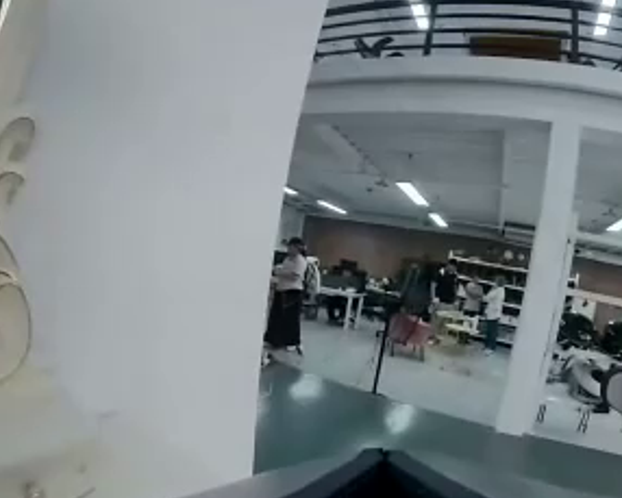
[request] please estimate depth for the point at (x=142, y=177)
A rough figure will do. Say it as you would aloud.
[reply] fifty centimetres
[request] Is the point at (x=405, y=229) farther from the camera than the point at (x=573, y=475), or is it the other way around?
[reply] the point at (x=405, y=229)
[request] how far away is the point at (x=414, y=231) from the camera in this shot
A rough figure will do. Say it as you would aloud.
[reply] four hundred forty-nine centimetres
[request] Compare the point at (x=599, y=157) with the point at (x=251, y=14): which one is closer to the camera?
[reply] the point at (x=251, y=14)
[request] What is the depth value of the point at (x=425, y=109)? A rough figure will do. Say it as you would aloud.
[reply] two hundred thirty-eight centimetres
